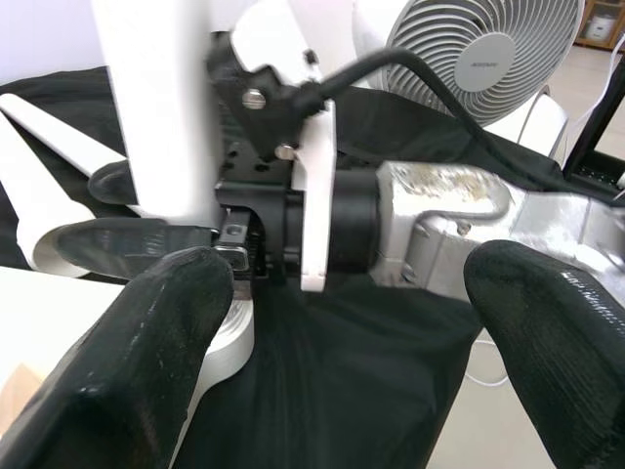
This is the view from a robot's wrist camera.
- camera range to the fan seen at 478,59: 0.463 m
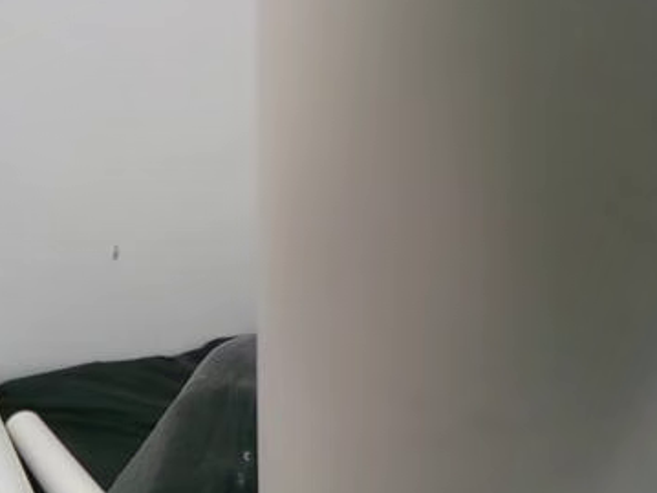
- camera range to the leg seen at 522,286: 0.052 m
